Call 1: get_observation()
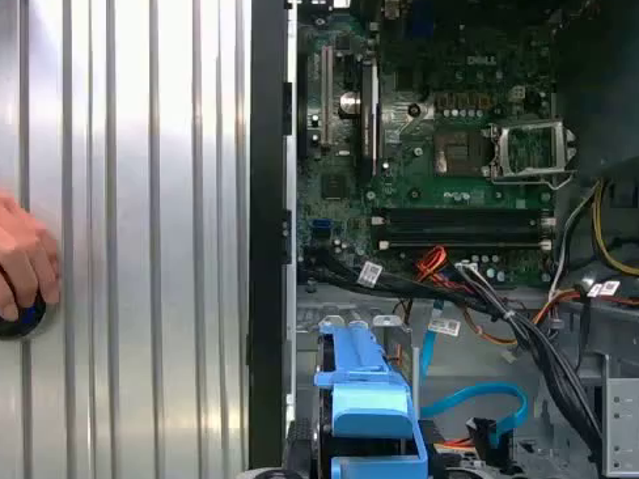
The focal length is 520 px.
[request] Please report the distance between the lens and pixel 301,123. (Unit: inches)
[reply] 17.8
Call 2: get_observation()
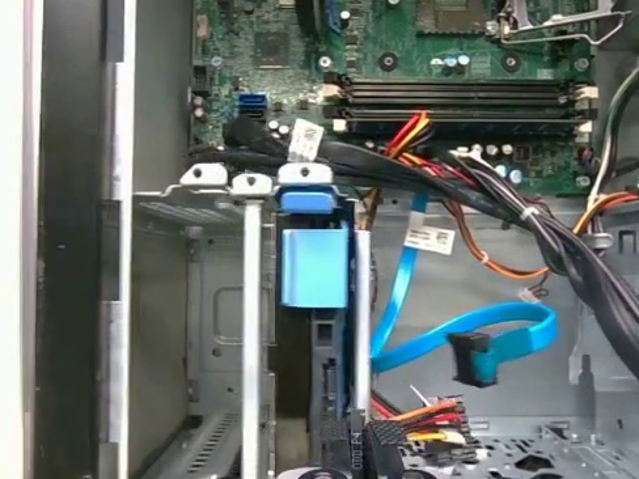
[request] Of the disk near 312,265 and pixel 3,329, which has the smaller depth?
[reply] disk near 312,265
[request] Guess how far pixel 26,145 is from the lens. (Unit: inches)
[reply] 13.3
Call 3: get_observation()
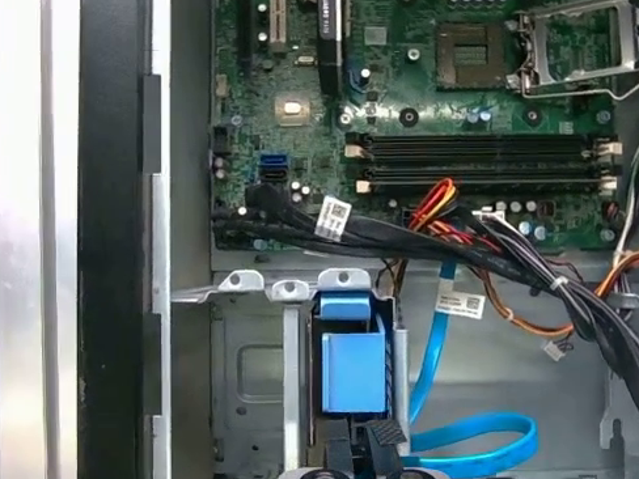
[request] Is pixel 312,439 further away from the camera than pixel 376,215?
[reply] Nope
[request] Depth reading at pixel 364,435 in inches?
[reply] 6.2
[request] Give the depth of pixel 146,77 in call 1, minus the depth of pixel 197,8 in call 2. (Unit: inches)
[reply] 6.1
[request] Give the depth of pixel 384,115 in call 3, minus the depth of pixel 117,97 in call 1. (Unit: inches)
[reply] -6.3
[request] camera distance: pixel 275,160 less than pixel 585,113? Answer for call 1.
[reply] Yep
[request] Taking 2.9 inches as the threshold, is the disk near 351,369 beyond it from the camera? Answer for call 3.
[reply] Yep
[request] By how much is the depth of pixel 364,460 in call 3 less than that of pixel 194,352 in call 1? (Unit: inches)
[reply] 12.9
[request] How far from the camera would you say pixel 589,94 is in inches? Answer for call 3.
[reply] 12.2
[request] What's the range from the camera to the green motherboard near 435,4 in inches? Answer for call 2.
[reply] 12.5
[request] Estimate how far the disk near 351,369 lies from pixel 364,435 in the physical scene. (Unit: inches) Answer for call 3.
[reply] 0.8
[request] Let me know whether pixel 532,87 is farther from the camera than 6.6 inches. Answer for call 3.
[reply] Yep
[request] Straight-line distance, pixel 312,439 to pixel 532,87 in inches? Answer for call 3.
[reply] 9.6
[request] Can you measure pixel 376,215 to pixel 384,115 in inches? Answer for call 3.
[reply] 2.4
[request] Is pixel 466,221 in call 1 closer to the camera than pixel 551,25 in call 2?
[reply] Nope
